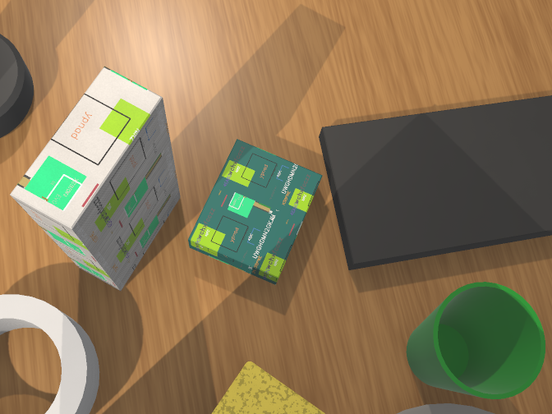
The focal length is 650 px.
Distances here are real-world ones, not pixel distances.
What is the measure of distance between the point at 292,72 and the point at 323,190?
0.11m

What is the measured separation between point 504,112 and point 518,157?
0.137 ft

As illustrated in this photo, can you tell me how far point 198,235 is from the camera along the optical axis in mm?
490

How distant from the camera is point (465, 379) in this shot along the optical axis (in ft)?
1.58

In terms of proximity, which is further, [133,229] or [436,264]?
[436,264]

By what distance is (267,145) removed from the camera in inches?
21.51

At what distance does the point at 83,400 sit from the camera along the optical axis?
435 millimetres

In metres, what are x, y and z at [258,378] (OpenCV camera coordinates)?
(-0.012, 0.121, 0.460)

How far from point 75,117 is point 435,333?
0.821 ft

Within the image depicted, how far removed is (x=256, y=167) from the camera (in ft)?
1.68

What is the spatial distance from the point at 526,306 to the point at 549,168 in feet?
0.55

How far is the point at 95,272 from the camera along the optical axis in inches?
18.41

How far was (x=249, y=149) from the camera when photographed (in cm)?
51.5

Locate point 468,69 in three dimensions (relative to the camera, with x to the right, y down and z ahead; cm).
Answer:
(17.4, -12.4, 58.5)

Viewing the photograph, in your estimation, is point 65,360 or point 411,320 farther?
point 411,320

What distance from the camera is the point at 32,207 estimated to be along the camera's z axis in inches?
13.23

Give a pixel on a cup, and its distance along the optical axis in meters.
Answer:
[479, 343], 0.486 meters

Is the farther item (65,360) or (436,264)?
(436,264)

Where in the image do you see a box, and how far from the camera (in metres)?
(255, 211), 0.499 metres
